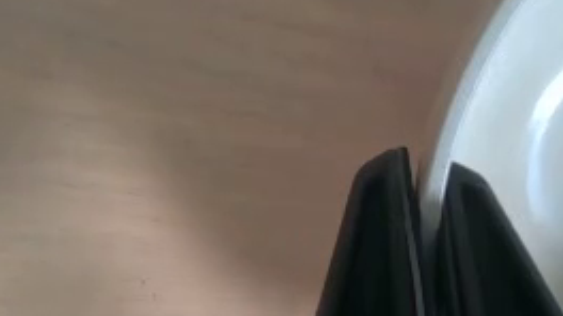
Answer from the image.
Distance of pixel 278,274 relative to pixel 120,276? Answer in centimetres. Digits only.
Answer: 3.5
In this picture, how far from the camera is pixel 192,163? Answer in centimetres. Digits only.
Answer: 15.2
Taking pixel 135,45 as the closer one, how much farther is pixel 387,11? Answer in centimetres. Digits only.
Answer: 3.6
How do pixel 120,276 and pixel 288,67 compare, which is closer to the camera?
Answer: pixel 120,276
